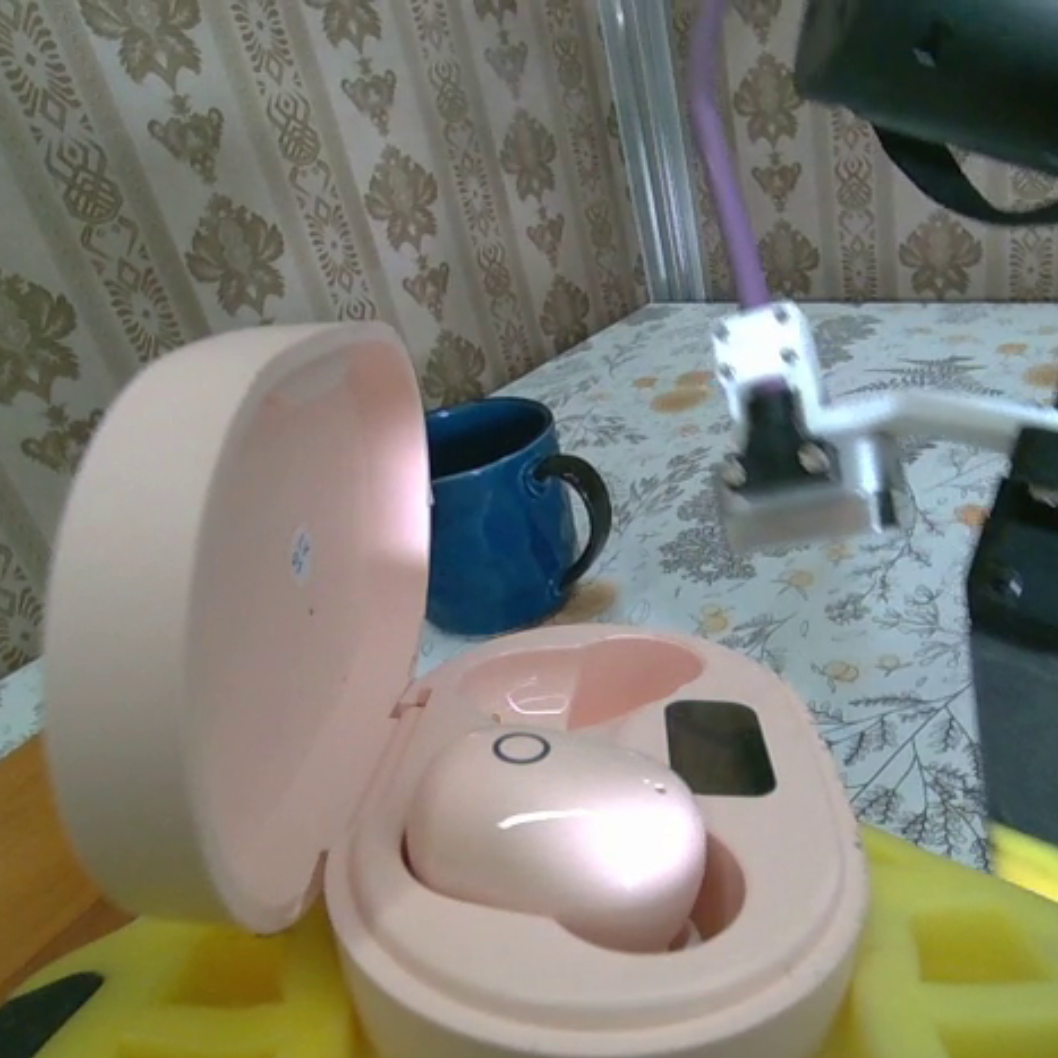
Input: Which way would a fan aimed from the lid at the pale earbud near (569, 828) push the air, left or right as seen by the camera?
Options: left | right
Output: right
Input: Comparing closeness to the camera, which of these claims is a mistake: the blue mug is nearer or the pale earbud near (569, 828) is nearer?
Options: the blue mug is nearer | the pale earbud is nearer
Output: the blue mug is nearer
Input: If the lid and the pale earbud near (569, 828) traded places, would the lid end up to the left or right of the pale earbud near (569, 828)?
Options: left | right
Output: right
